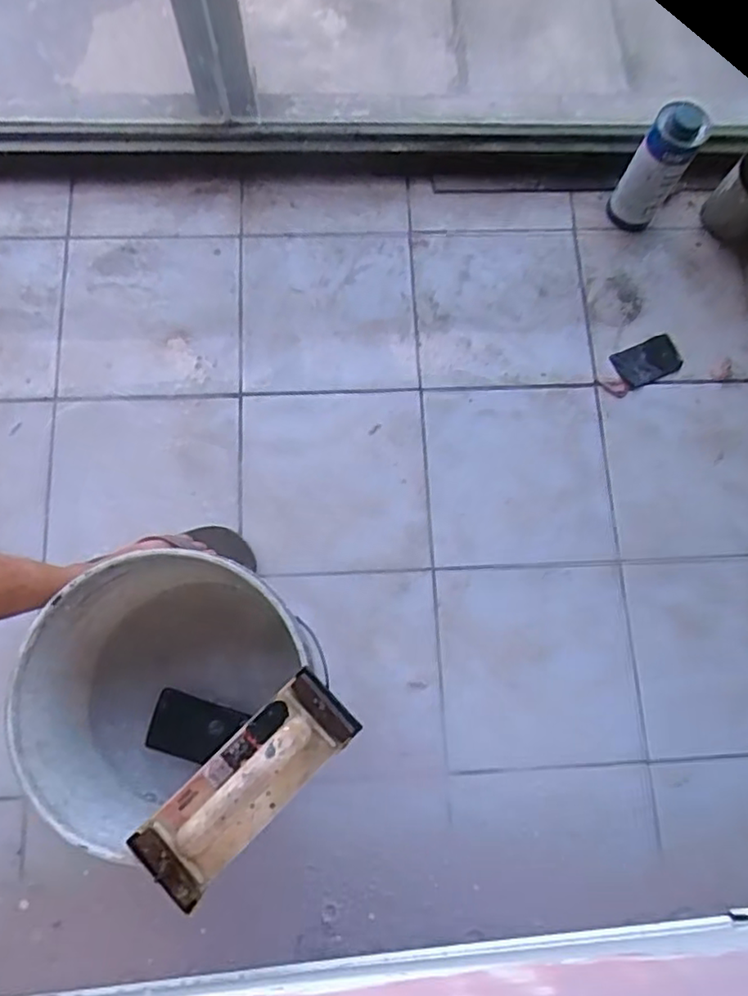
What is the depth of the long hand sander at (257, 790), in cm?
59.4
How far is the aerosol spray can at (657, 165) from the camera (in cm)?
104.5
